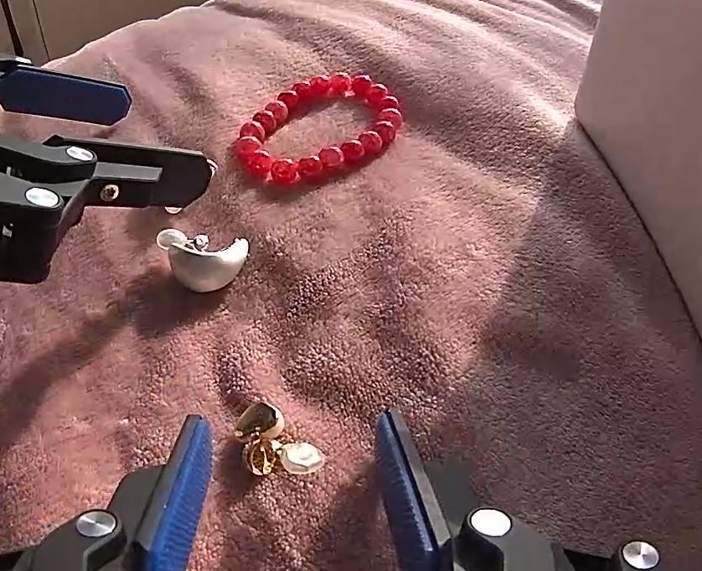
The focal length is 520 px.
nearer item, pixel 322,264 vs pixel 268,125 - pixel 322,264
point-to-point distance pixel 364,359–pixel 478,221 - 6.9 cm
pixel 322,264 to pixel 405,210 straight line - 3.7 cm
